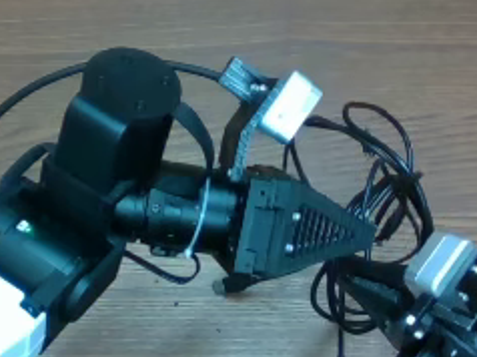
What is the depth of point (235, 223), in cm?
56.9
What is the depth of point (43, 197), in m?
0.553
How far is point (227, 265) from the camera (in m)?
0.573
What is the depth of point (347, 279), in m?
0.664
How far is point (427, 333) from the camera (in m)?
0.660
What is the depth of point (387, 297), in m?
0.636
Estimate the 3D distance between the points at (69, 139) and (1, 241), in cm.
6.9
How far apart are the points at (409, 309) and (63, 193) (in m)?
0.255
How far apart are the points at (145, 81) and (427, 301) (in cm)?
25.6
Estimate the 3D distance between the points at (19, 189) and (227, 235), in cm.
13.3
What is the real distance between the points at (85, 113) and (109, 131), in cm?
1.7
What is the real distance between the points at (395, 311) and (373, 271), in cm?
3.8
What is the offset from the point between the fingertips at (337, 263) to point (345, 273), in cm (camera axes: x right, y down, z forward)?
0.2, 0.7, -1.7
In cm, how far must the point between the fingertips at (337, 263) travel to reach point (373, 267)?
3.4
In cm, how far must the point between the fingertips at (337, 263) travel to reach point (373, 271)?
3.5
